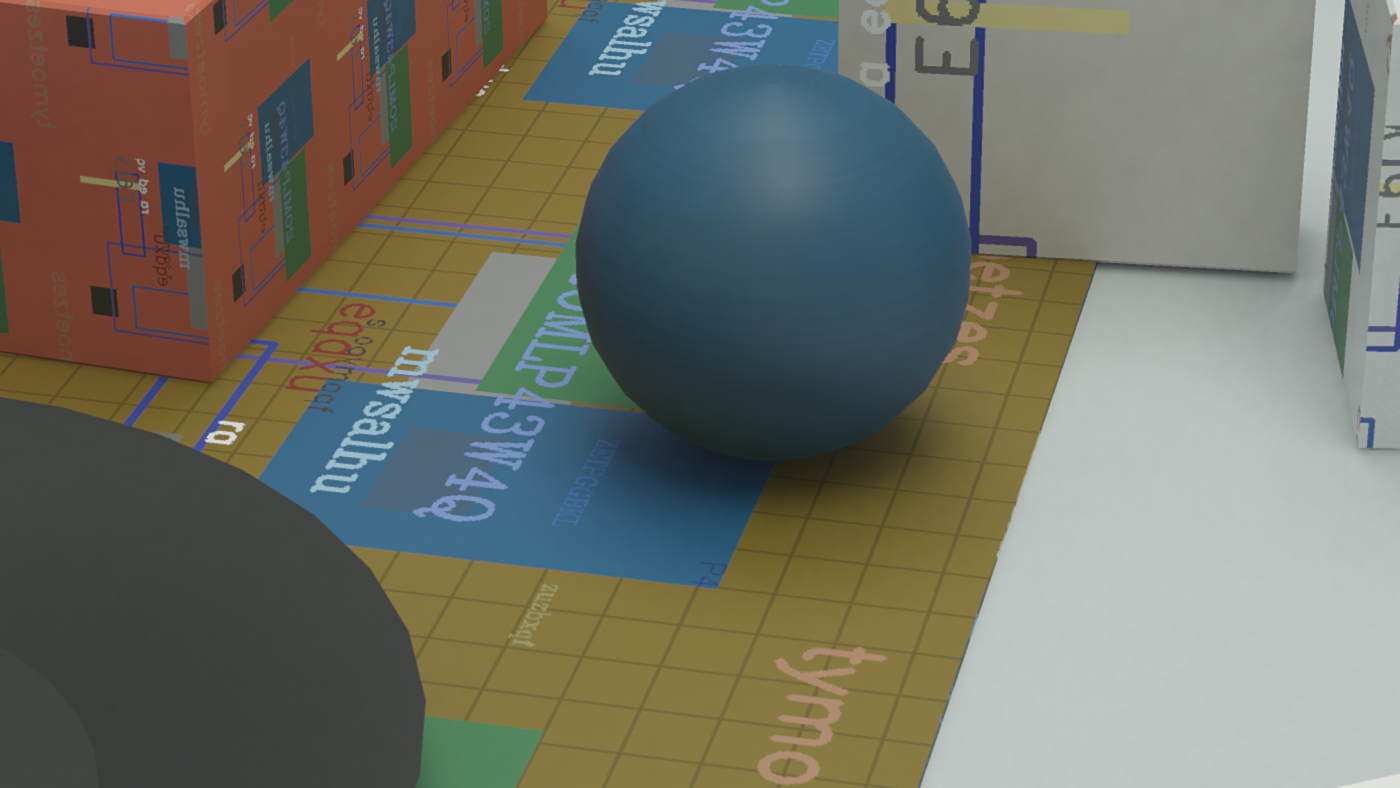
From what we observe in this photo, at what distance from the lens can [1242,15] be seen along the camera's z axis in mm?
697

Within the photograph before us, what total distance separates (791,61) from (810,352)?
7.85 inches

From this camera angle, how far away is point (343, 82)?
723 millimetres

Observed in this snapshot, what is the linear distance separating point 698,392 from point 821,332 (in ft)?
0.078

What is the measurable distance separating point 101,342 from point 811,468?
0.131 meters

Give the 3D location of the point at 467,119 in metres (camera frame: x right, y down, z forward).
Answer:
(-0.047, -0.056, 0.785)

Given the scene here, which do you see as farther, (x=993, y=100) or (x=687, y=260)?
(x=993, y=100)

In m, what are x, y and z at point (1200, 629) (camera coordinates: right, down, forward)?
(0.079, 0.037, 0.611)

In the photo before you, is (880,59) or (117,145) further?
(880,59)

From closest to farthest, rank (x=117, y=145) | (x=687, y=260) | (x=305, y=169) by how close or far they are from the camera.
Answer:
(x=687, y=260) < (x=117, y=145) < (x=305, y=169)

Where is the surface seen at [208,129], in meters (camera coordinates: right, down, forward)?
(-0.085, -0.046, 0.666)

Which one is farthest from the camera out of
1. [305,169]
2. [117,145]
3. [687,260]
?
[305,169]

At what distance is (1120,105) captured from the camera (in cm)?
70.9

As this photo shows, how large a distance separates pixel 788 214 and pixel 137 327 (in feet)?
0.434

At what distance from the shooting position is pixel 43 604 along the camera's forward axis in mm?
604

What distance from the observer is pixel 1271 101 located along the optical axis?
0.704 m

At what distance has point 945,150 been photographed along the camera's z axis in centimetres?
71.8

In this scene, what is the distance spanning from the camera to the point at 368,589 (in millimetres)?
589

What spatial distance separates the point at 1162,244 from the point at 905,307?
0.361 feet

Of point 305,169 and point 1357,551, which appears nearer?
point 1357,551

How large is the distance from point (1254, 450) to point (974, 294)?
73mm

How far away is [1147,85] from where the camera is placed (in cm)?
70.6

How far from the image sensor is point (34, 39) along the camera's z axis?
0.662 metres
